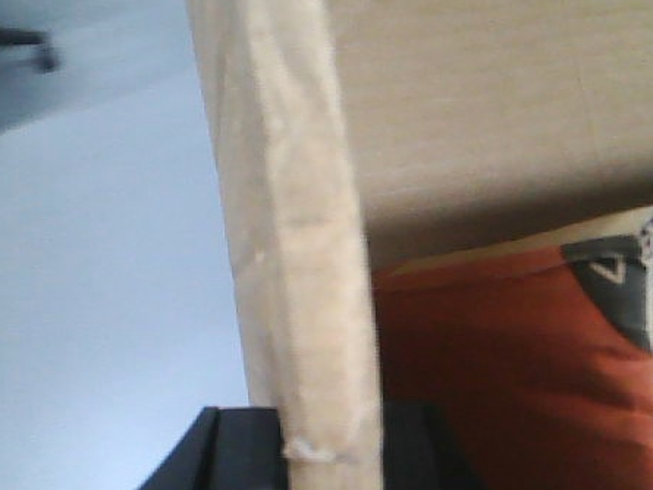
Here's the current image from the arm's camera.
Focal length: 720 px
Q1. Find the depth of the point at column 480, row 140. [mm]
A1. 280

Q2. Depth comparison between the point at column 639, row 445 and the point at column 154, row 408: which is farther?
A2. point at column 154, row 408

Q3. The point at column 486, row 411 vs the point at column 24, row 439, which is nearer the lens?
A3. point at column 486, row 411

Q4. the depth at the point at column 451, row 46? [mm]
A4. 286

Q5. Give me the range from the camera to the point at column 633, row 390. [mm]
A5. 154

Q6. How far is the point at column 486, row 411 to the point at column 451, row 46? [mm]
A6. 144

